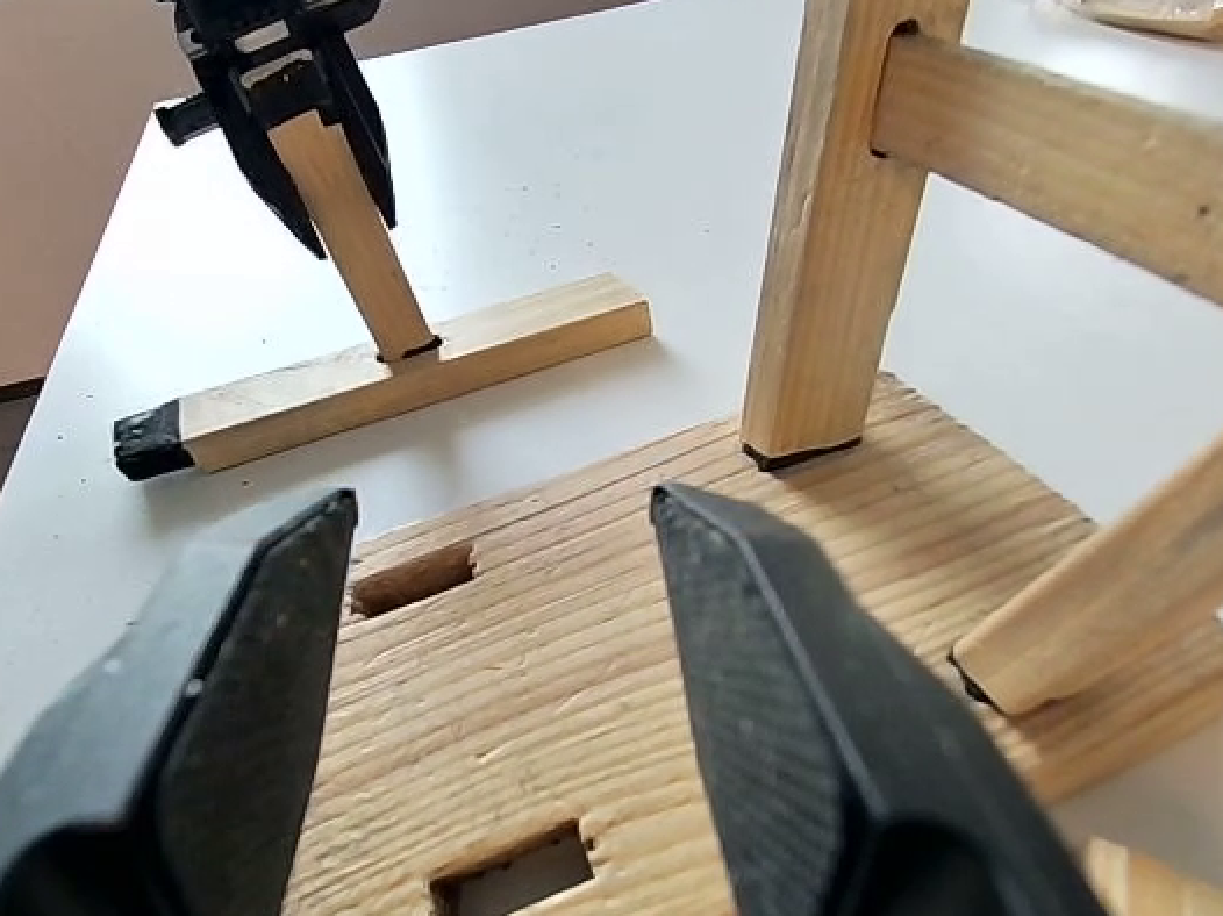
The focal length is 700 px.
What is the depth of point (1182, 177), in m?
0.114
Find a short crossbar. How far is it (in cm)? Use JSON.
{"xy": [352, 215], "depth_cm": 28.1}
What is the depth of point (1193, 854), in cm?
15.8
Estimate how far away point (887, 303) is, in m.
0.196
